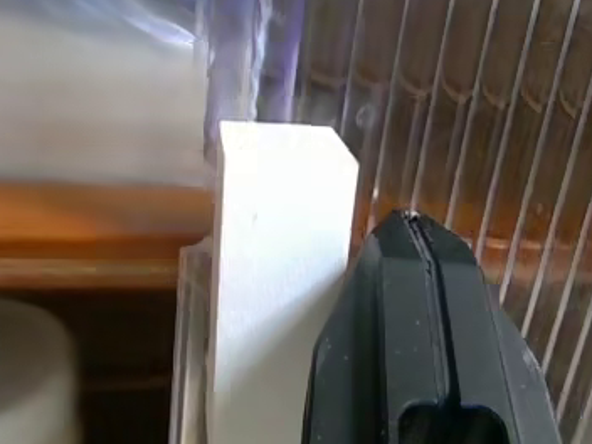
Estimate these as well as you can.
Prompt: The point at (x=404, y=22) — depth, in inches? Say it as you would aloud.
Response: five inches

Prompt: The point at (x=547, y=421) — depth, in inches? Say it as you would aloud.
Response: three inches

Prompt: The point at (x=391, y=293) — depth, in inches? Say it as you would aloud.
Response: three inches

